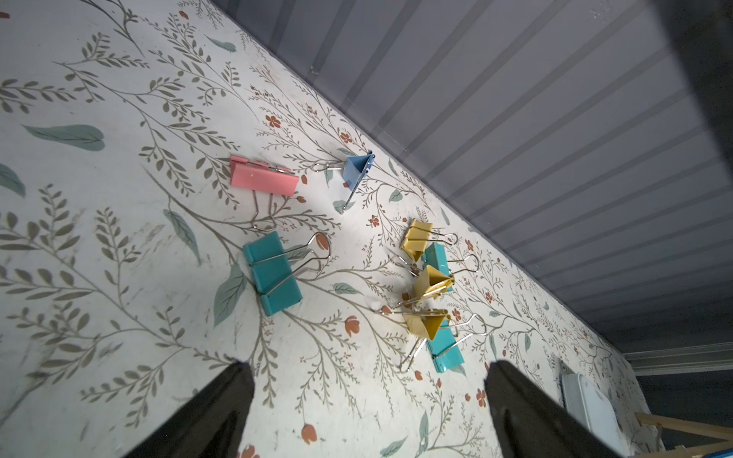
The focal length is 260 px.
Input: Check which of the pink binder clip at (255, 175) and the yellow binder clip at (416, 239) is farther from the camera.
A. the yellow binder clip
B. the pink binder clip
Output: A
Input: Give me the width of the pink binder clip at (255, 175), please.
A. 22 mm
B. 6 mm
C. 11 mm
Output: A
